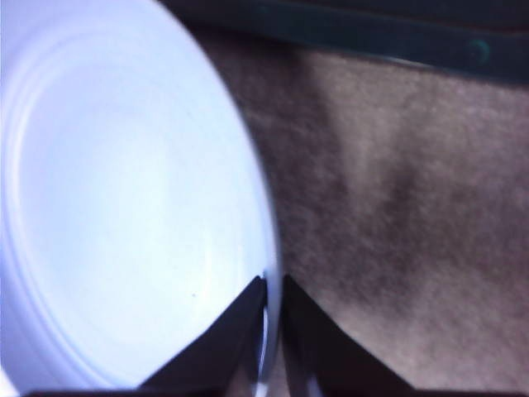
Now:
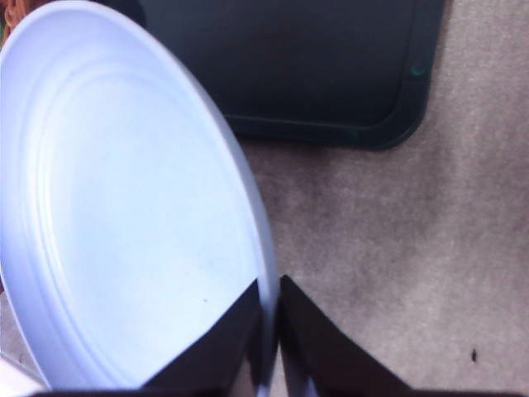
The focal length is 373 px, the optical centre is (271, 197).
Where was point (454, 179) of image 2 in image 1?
out of view
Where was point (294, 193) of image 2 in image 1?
[330, 157]
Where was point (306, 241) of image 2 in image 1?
[345, 246]
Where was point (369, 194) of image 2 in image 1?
[490, 181]
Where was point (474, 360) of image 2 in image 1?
out of view
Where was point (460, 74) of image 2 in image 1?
out of view
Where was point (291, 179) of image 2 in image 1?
[326, 131]
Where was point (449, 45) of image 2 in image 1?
out of view
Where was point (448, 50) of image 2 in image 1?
out of view
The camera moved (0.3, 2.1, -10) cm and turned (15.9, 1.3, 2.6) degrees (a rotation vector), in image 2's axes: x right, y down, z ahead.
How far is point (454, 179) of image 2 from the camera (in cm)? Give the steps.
Same point in image 1: out of view, so can't triangulate
Depth ≈ 17.7 cm
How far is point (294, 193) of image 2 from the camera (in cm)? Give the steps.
Same point in image 1: (330, 157)
Lens distortion: small
Corrected for the turn = (330, 157) rotated by (-15.9, -1.3, -2.6) degrees = (322, 259)
Parallax in y = 259 - 193 = 66 px
Pixels from centre = 259 - 197 = 62 px
Depth = (focal length * move down - pixels from centre * move ahead) / parallax = (373 * 2.1 - 62 * (-10)) / 66 = (783.3 - (-620)) / 66 = 1403.3 / 66 = 21.3 cm
